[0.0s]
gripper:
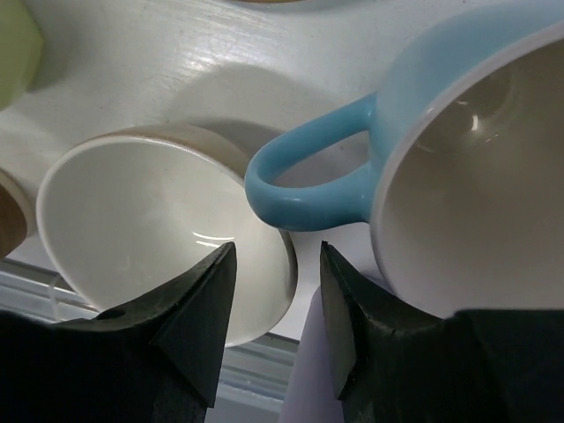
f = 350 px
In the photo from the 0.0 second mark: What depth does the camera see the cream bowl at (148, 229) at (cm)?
21.0 centimeters

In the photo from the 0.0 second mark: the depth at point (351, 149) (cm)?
17.9 centimeters

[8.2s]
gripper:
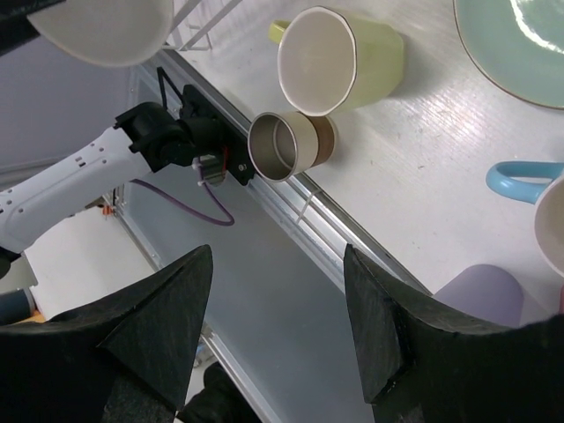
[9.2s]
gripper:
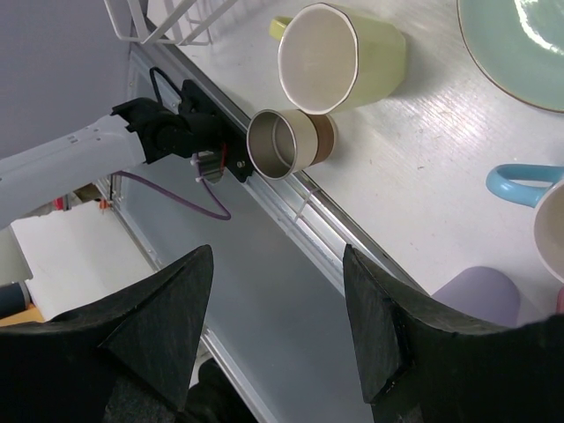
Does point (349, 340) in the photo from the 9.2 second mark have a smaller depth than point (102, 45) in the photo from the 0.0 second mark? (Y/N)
N

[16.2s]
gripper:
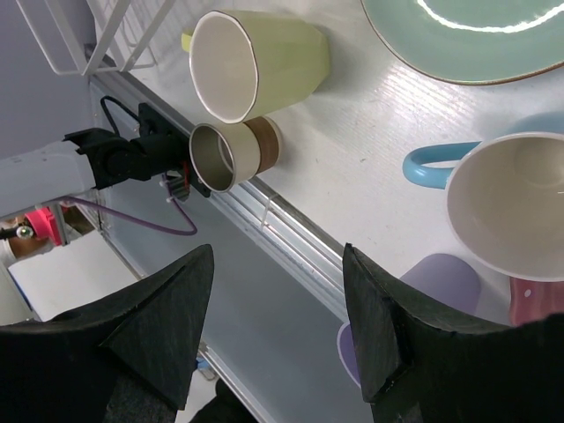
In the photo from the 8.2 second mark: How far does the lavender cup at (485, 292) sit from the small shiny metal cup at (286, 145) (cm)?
27.2 centimeters

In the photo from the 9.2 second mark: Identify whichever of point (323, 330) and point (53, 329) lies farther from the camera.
Point (323, 330)

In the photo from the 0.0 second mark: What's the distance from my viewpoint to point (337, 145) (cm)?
17.9 centimeters

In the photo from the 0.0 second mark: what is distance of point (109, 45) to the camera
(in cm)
16.8 centimeters

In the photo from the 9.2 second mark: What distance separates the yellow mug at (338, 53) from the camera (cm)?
33.1 centimeters

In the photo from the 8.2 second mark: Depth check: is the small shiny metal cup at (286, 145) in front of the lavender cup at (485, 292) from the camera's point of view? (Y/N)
N

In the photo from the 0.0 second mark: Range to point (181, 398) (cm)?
8.1 centimeters

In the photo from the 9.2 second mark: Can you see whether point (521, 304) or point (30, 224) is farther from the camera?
Point (30, 224)

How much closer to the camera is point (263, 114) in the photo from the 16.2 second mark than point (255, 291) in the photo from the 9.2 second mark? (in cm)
34.7 centimeters

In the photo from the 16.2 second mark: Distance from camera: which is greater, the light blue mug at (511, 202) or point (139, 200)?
Point (139, 200)

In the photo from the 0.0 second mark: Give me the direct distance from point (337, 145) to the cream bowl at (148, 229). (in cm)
12.3 centimeters

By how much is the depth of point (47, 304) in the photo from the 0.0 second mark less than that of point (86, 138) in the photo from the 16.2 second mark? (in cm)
17.0 centimeters

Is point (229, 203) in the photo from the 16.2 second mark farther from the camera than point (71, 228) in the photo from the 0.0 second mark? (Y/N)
Y

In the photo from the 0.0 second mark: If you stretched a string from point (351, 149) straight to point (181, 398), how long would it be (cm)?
13.6 centimeters

